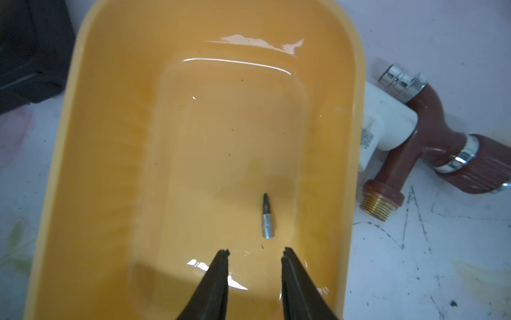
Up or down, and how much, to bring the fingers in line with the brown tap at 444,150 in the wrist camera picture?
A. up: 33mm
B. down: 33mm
A
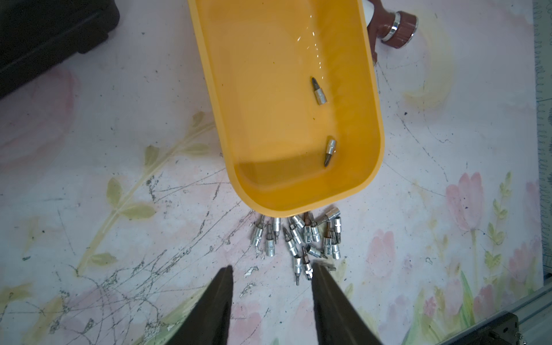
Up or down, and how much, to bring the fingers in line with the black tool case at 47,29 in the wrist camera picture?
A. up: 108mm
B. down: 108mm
A
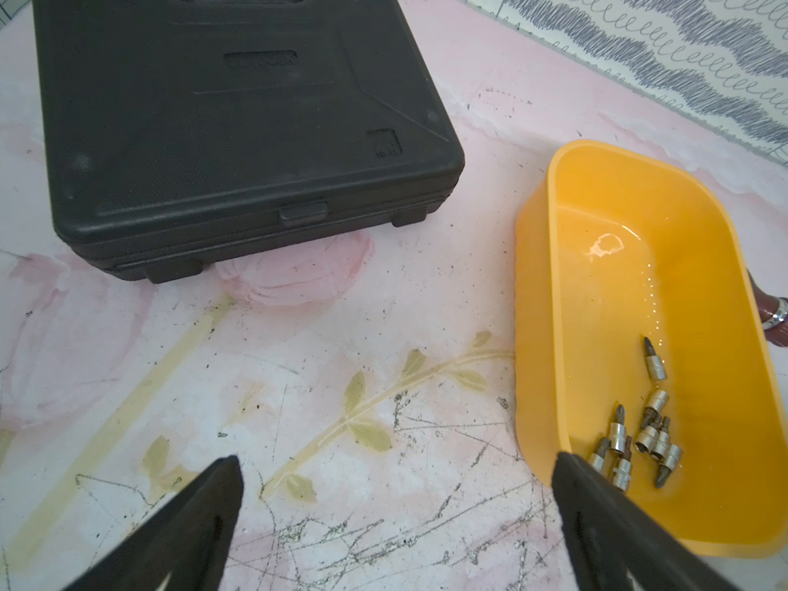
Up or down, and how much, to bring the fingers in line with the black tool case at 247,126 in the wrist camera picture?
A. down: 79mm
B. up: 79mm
B
